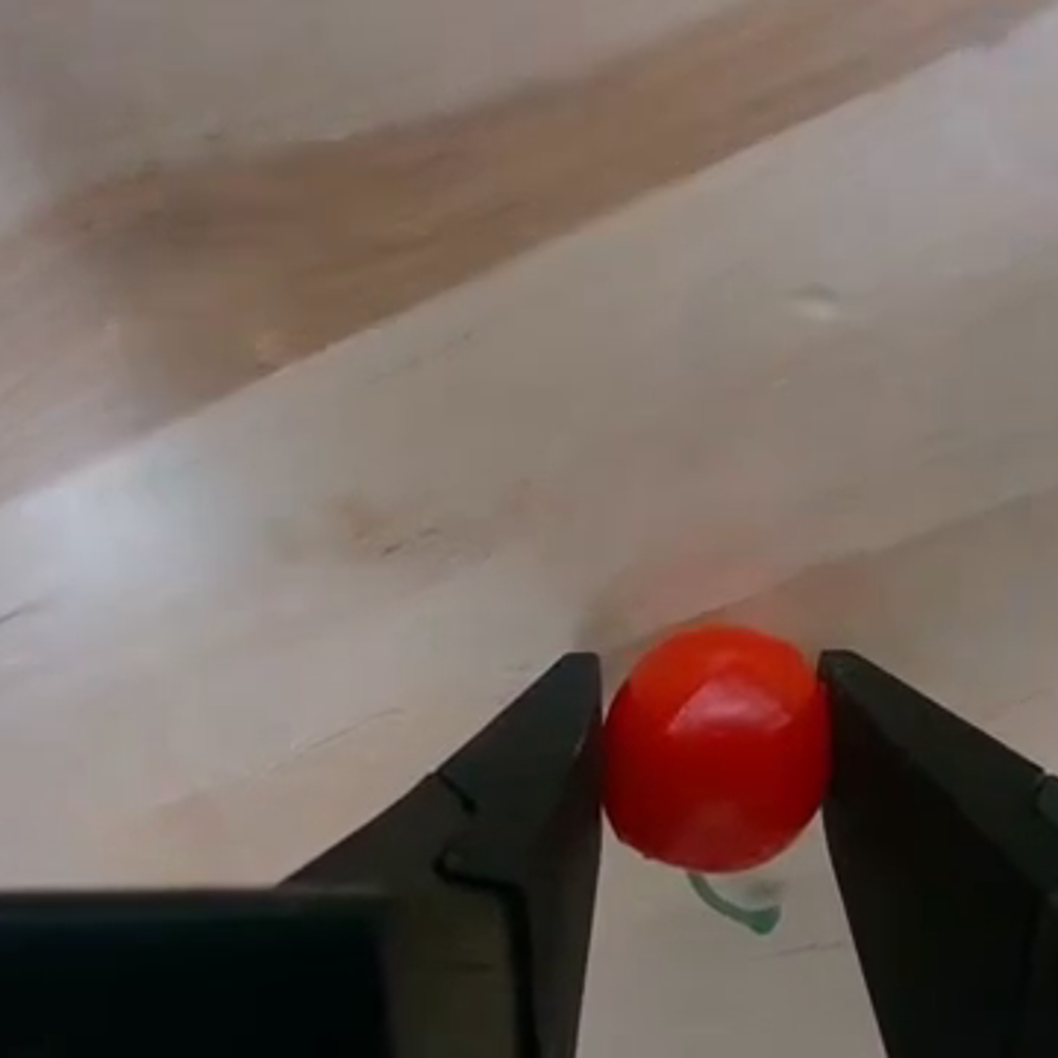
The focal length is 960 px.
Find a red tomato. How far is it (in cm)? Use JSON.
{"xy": [715, 750], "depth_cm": 9.4}
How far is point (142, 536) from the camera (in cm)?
10.0
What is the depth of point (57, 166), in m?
0.08
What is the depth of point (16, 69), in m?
0.08
